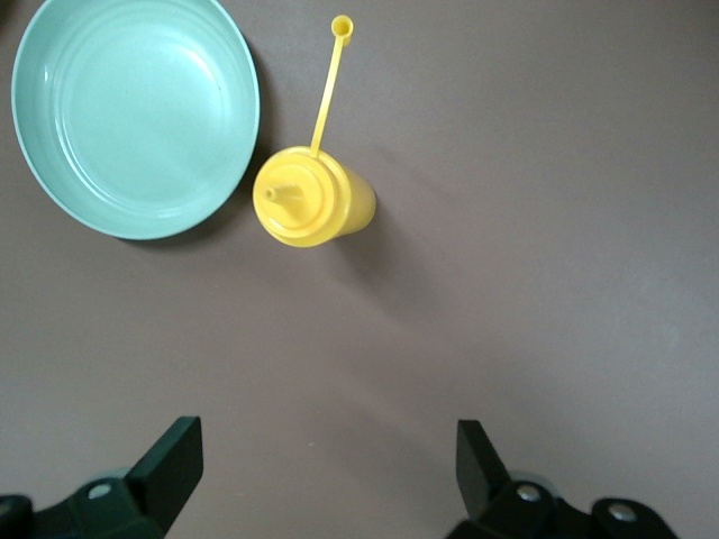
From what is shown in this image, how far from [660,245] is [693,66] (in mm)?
126

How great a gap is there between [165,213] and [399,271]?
0.630 ft

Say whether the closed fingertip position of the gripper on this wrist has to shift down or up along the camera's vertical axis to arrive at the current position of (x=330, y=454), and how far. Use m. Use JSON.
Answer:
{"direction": "down", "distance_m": 0.096}

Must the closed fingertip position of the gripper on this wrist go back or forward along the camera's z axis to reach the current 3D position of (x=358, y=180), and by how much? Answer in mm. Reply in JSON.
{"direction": "forward", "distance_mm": 113}

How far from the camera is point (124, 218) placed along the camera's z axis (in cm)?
34.7

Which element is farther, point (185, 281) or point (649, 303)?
point (185, 281)

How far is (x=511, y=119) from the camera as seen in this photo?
0.321m

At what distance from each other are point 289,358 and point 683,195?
325 millimetres

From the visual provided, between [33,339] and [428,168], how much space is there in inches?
14.84

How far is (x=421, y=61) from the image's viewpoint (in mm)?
323

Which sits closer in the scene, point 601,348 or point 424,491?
point 601,348

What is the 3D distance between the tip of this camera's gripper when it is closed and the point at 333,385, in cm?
20.0

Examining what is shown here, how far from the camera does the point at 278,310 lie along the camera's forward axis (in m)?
0.357

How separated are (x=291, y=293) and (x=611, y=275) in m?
0.248

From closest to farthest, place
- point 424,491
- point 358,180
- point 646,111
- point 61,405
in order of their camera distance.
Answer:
point 358,180, point 646,111, point 424,491, point 61,405

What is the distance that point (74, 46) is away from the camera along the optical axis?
34.2 centimetres

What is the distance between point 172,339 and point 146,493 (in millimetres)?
280

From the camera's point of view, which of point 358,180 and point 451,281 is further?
point 451,281

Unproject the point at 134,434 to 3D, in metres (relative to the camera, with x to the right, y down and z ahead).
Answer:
(-0.205, 0.146, 0.387)

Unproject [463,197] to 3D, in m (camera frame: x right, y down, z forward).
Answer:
(0.077, -0.057, 0.331)

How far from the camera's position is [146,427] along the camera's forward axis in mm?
385

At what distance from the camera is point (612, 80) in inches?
12.21

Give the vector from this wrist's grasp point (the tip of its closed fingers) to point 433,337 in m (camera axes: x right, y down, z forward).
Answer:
(0.067, -0.007, 0.182)

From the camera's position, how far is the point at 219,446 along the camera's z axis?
0.379 meters

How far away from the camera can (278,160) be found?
198 mm

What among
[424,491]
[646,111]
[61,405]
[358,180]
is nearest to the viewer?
[358,180]

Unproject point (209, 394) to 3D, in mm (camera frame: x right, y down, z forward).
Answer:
(-132, 107, 374)
